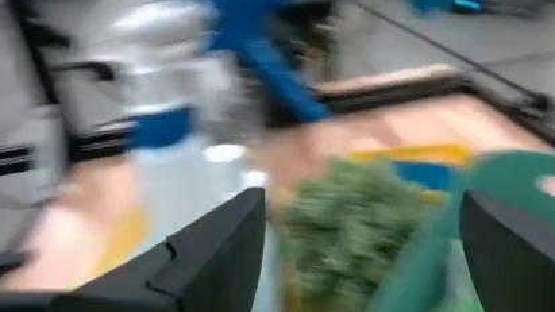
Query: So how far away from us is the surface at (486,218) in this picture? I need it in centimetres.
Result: 8.6 cm
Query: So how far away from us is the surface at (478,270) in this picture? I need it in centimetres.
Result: 9.1 cm
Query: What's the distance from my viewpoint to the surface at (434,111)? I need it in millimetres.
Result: 767 mm
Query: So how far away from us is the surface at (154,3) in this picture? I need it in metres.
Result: 0.210 m
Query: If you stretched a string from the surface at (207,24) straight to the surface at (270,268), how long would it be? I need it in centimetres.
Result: 15.2 cm
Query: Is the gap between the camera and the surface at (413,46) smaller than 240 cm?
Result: No
